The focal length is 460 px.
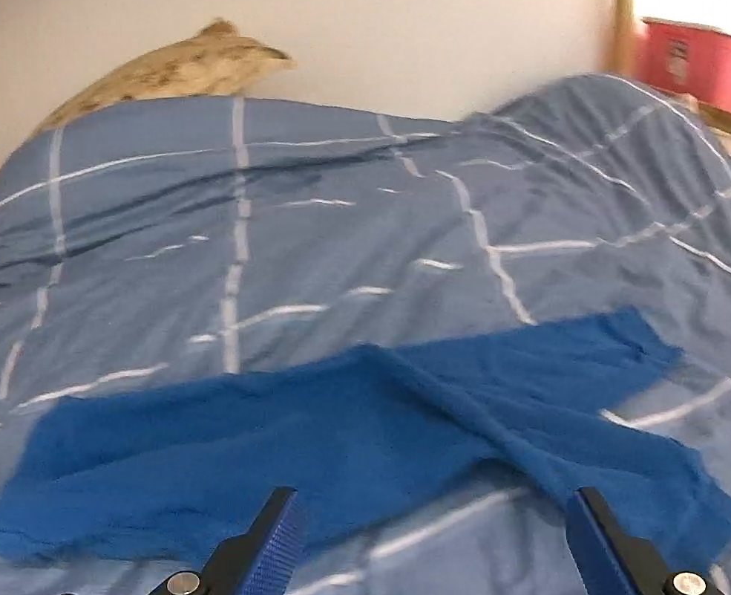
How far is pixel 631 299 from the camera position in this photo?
17.35 inches

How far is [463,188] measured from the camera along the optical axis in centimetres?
64.1

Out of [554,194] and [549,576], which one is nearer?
[549,576]

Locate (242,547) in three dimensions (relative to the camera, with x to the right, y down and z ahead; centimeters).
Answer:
(-2.7, 5.0, 8.2)

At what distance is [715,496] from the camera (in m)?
0.222

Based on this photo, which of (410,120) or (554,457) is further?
(410,120)

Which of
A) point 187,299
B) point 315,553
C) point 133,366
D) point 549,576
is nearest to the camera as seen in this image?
point 549,576

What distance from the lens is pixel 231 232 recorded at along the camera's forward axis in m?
0.608

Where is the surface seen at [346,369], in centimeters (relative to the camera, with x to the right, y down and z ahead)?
(-1.6, 5.8, 36.4)

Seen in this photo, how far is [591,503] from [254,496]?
0.240m

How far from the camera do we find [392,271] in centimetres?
50.2

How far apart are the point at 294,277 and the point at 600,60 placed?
1.222 meters

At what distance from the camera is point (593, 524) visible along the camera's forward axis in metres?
0.078

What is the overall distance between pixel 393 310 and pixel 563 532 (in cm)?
26.9

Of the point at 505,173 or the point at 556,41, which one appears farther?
the point at 556,41

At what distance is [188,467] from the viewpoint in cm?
27.8

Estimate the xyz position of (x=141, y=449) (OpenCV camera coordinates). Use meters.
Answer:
(-0.171, 0.104, 0.297)

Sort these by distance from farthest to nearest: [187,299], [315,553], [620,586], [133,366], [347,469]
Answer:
[187,299] > [133,366] > [347,469] > [315,553] > [620,586]

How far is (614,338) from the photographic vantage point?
0.396 meters

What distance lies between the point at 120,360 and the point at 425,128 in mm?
821

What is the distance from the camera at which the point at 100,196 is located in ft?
2.143

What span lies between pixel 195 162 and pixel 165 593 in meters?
0.752

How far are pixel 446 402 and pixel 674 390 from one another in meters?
0.215
